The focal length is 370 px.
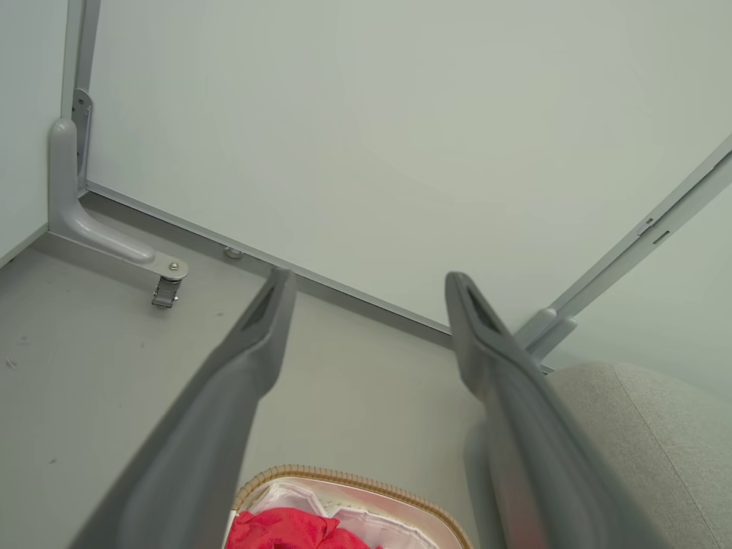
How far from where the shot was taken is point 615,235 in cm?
73.5

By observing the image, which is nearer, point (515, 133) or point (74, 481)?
point (74, 481)

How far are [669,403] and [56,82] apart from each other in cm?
93.5

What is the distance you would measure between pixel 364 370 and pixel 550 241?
18.11 inches

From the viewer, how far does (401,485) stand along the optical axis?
61.6 centimetres

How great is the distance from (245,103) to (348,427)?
57.5 centimetres

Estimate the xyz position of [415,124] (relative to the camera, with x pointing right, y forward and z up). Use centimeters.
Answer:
(8.2, 61.6, 24.5)

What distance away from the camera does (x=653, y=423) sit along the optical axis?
47.8 centimetres

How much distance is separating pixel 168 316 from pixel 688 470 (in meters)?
0.792

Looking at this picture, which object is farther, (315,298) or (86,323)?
(315,298)

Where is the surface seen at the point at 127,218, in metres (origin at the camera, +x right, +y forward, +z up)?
(-0.499, 0.765, 0.118)

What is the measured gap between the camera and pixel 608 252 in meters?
0.756

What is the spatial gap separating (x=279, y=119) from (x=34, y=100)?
32.0 centimetres

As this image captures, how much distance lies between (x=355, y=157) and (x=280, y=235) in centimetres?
21.5

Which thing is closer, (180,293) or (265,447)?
(265,447)

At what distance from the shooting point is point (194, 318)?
0.671 m

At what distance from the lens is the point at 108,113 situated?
60.2 centimetres

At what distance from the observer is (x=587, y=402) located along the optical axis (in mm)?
543

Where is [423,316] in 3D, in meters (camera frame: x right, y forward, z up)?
(0.135, 0.863, -0.099)

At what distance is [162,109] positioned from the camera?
59.9cm

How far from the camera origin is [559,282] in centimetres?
80.3

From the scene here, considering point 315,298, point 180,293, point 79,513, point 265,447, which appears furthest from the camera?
point 315,298

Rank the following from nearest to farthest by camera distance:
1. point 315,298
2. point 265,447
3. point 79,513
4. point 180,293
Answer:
1. point 79,513
2. point 265,447
3. point 180,293
4. point 315,298
